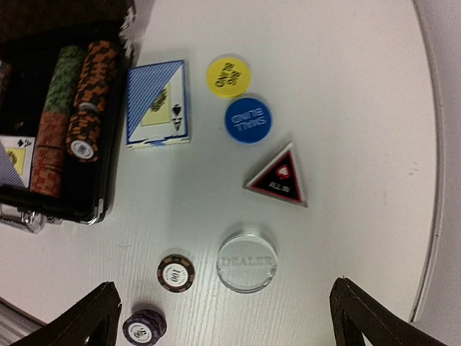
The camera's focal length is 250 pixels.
L/R offset to the blue-backed card deck near 157,117 from the tips? Answer: Left: 2.6 inches.
Q: lateral offset of the blue disc near 248,118 from the end effector's fingertips. Answer: Right: 1.1 inches.
left/right + up/down from the gripper axis to the yellow disc near 227,75 Answer: Right: 0.2 inches and up: 2.7 inches.
In the end effector frame, what up/down move lines me up with the blue disc near 248,118? Answer: Up: 1.0 inches.
What's the approach distance from the fingertips to the blue-backed card deck near 157,117? Answer: 7.1 inches.
Along the approach direction, how far must the gripper still advance to reach the blue disc near 248,118? Answer: 7.7 inches.
In the gripper frame, how far must I translate up or down so I'm aligned with the blue-backed card deck near 157,117? Answer: Up: 1.3 inches.
